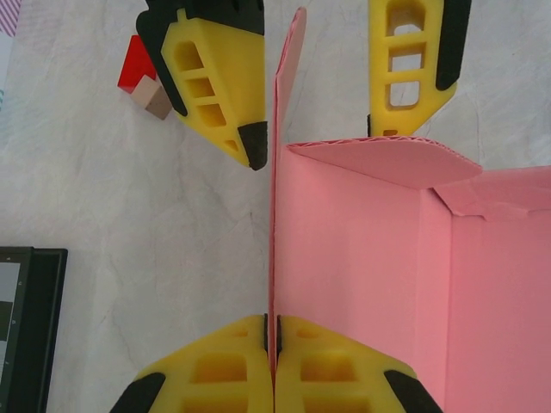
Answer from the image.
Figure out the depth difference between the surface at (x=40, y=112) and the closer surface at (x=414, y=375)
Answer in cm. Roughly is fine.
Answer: About 40 centimeters.
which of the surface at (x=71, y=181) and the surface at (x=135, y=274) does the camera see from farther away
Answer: It's the surface at (x=71, y=181).
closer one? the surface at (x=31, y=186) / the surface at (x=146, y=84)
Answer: The surface at (x=146, y=84), it seems.
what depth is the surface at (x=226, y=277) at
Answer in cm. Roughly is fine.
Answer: Roughly 31 centimeters.
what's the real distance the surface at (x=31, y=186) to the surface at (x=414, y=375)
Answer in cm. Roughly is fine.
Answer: roughly 52 centimeters
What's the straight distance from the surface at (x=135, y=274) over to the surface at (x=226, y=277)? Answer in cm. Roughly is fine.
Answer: Estimated: 11 centimeters.
